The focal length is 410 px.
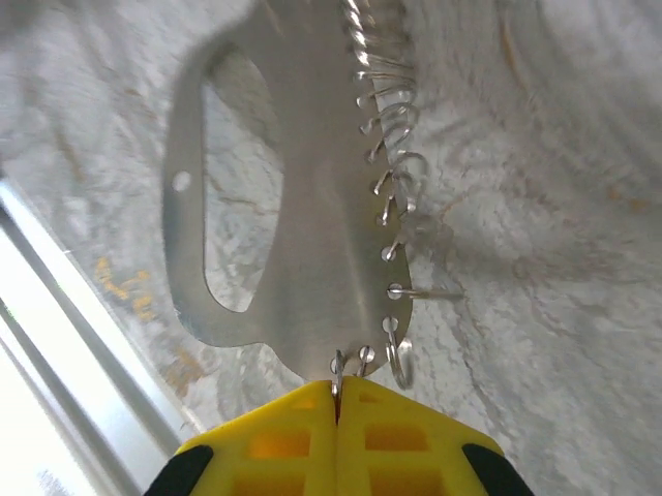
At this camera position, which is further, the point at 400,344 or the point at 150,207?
the point at 150,207

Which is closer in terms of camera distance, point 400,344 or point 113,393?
point 400,344

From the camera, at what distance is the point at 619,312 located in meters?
0.12

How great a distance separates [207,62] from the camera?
16.3 cm

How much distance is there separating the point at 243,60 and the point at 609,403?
17.6cm

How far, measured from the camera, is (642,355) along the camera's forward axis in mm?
123

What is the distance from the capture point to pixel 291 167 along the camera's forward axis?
0.15 m

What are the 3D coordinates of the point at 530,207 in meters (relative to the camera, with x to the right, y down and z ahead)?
(0.065, -0.014, 0.132)

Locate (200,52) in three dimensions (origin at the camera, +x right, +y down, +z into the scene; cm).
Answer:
(-5.4, -8.0, 16.4)

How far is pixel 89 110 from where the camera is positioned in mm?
179

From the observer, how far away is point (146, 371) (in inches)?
6.66

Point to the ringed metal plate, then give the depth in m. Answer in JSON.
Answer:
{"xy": [310, 238], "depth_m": 0.149}

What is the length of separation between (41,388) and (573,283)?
225 mm

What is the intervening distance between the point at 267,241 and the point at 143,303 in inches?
2.46

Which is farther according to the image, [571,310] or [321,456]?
[571,310]

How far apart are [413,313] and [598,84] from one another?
3.73 inches

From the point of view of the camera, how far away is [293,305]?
0.496 feet

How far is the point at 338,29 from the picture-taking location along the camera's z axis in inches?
5.72
